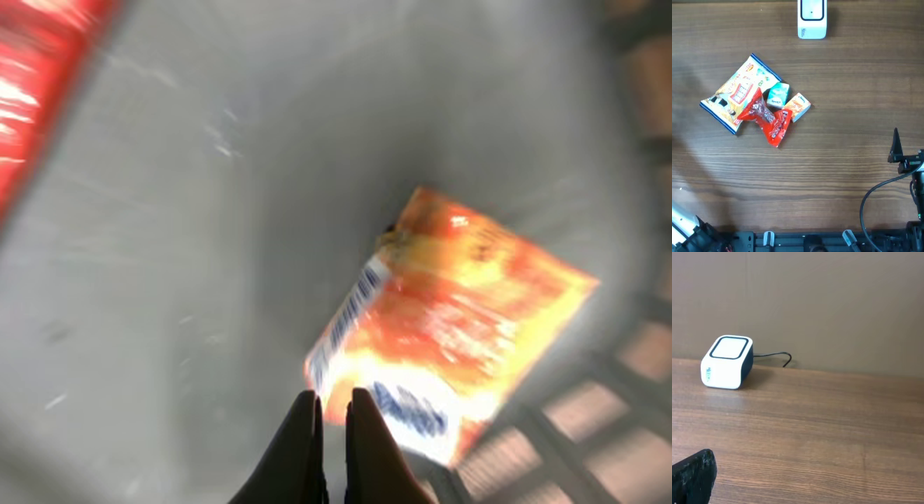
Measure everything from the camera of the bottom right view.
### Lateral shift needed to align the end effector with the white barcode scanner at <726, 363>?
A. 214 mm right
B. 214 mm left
B

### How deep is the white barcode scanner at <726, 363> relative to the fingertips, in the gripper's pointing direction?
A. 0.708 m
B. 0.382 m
B

